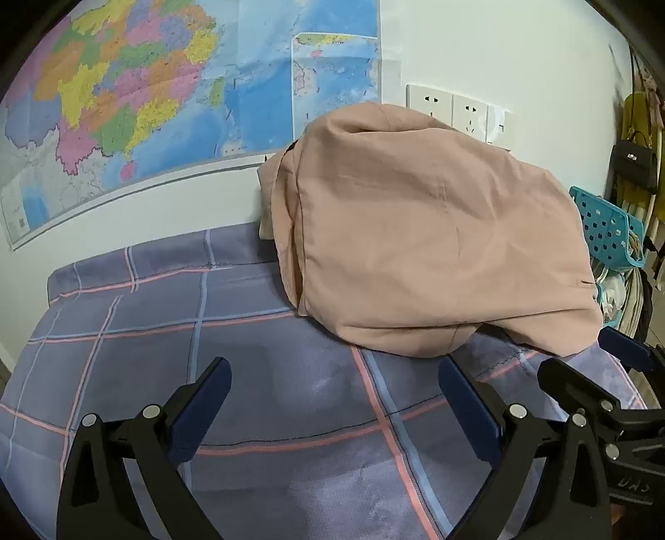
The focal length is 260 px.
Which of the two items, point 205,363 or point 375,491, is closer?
point 375,491

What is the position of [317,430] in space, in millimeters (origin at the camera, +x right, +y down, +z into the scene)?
(-12, 110, 176)

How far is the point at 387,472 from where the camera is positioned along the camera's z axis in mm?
146

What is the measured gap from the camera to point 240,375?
0.703 feet

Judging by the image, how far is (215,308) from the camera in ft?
0.94

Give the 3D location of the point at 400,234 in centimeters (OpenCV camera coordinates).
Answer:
(6.2, -4.7, 23.0)

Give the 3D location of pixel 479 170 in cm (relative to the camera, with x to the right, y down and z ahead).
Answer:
(16.3, -13.0, 23.5)

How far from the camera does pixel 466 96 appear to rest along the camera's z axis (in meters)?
0.31

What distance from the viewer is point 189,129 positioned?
0.900ft

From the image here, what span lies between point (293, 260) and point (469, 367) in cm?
20.2

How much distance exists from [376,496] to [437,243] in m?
0.22

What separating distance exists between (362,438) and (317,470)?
42 millimetres

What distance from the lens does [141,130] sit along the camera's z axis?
248 mm

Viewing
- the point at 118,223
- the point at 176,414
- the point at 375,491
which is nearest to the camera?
the point at 176,414

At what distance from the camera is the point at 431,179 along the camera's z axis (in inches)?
8.87

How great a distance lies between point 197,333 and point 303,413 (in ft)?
0.49

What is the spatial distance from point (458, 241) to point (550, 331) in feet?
0.51

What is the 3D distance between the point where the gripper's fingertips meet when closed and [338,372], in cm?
9.9

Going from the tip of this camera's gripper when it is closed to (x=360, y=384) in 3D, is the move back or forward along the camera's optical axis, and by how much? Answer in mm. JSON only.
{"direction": "forward", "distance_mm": 79}

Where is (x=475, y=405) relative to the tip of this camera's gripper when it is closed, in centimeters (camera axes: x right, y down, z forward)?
(4.9, 0.6, -5.9)

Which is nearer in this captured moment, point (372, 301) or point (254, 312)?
point (372, 301)

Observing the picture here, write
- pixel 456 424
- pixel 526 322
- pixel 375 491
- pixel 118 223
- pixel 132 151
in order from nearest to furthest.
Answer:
1. pixel 375 491
2. pixel 456 424
3. pixel 526 322
4. pixel 132 151
5. pixel 118 223

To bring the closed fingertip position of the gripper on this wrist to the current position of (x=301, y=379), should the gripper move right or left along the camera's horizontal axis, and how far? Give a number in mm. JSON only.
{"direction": "left", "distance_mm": 28}

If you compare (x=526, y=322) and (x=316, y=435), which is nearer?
(x=316, y=435)

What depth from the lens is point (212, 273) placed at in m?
0.34

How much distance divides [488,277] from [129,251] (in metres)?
0.52

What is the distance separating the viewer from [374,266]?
0.22 m
